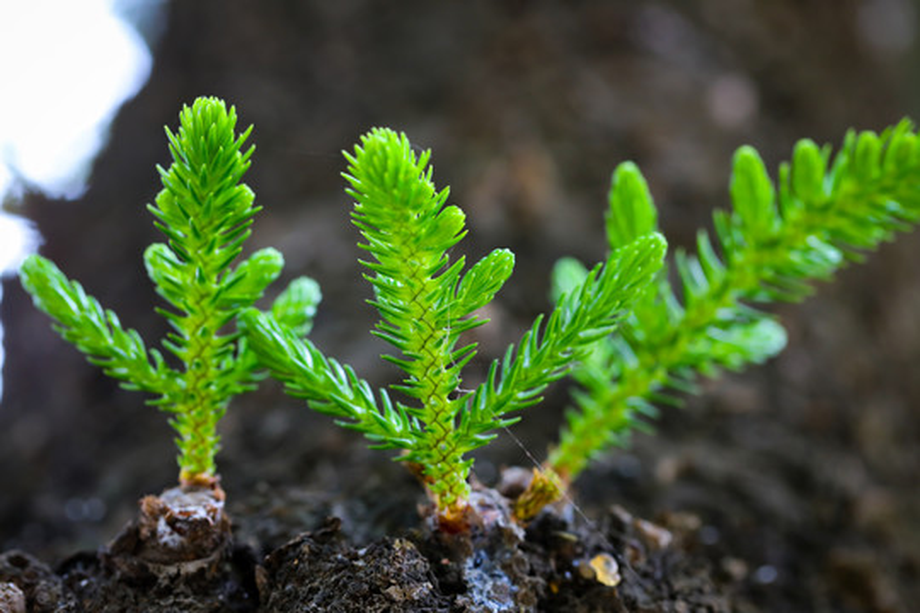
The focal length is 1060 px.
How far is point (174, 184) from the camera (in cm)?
13.7
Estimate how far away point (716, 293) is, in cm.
17.8
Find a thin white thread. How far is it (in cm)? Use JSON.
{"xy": [569, 501], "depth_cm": 16.4}
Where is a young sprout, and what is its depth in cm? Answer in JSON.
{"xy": [440, 324], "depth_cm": 14.0}
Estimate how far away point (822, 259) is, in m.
0.175
